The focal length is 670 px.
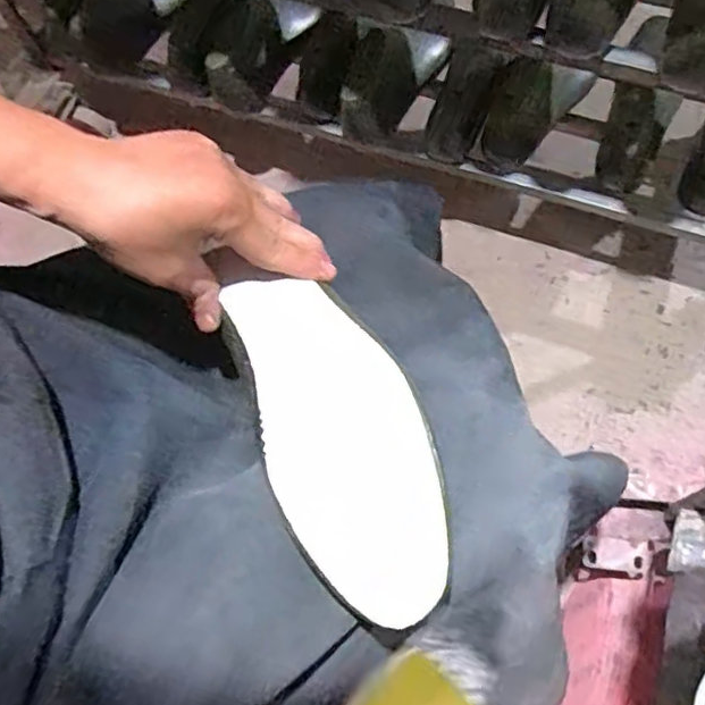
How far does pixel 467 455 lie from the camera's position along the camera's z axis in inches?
14.98

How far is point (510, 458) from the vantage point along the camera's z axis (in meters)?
0.375

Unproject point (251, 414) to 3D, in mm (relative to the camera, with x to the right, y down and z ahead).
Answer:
(-66, 41, 473)

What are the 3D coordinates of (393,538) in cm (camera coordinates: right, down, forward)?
(2.1, 8.7, 32.6)

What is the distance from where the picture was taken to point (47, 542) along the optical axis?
0.372 m

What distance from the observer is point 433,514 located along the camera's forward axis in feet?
1.064

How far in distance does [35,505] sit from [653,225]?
2.169 ft

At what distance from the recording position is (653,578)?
0.680 meters

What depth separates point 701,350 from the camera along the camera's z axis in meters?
0.813

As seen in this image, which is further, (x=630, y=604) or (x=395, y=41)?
(x=395, y=41)

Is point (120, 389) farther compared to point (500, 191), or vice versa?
point (500, 191)

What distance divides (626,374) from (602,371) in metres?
0.029

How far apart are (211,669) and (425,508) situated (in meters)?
0.130

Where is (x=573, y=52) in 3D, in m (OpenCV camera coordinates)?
(0.196, -0.266, 0.559)

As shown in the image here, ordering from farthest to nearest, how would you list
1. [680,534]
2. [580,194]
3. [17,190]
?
1. [580,194]
2. [680,534]
3. [17,190]

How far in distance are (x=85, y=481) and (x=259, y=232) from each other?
170mm

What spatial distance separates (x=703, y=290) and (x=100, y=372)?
73.6 centimetres

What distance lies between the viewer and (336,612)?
0.348 metres

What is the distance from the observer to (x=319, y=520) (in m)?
0.335

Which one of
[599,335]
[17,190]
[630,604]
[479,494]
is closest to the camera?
[17,190]

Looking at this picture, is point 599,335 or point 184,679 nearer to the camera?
point 184,679

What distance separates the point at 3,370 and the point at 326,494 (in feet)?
0.678

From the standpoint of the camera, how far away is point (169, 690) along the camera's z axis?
350 millimetres
